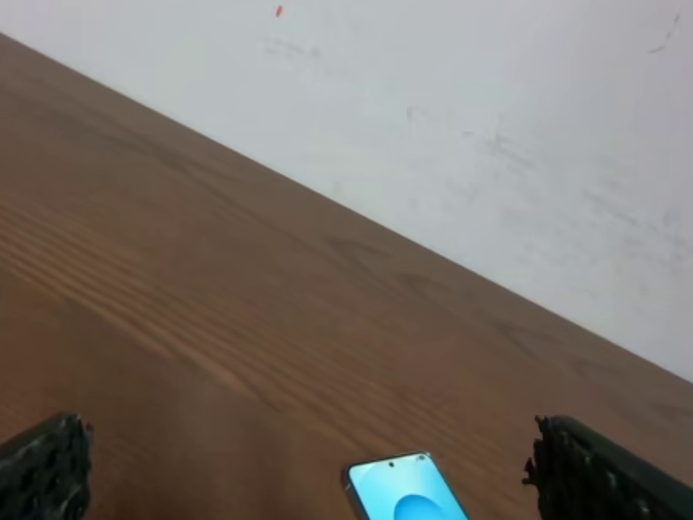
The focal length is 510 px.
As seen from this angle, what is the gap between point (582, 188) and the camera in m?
0.586

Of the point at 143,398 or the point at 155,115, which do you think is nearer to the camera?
the point at 143,398

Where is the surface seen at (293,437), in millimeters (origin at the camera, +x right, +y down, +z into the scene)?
(-33, 108, 305)

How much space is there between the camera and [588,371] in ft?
1.838

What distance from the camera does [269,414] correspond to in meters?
0.312

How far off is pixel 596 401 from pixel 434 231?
253 millimetres

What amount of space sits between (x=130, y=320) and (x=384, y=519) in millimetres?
195

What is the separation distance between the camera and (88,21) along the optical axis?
22.89 inches

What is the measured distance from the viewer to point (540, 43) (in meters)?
0.532

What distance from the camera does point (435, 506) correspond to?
302 mm

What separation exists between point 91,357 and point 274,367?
0.387ft

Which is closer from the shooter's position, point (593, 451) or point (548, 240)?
point (593, 451)

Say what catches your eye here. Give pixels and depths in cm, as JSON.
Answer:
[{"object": "phone", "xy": [413, 506], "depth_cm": 29.5}]

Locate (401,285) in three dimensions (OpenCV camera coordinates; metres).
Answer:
(0.055, 0.027, 0.527)

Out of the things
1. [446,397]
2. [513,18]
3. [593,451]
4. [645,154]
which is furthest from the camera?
[645,154]

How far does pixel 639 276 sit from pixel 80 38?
725mm

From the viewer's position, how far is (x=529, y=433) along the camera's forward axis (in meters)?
0.420

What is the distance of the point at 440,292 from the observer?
0.554 m
